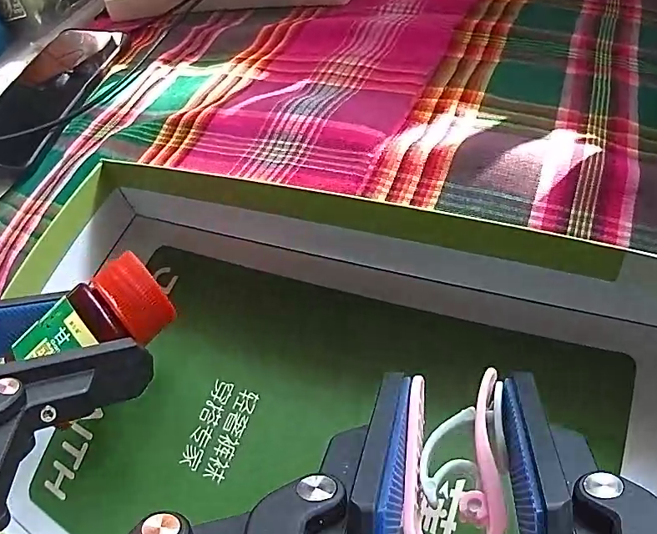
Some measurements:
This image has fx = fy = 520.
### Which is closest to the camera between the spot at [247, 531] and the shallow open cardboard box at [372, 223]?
spot at [247, 531]

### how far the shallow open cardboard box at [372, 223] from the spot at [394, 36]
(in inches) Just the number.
6.9

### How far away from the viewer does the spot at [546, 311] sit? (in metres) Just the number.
0.148

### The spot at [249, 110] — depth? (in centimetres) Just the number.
25.4

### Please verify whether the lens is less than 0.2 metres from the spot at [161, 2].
No.

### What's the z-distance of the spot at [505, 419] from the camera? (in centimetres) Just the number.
10.5

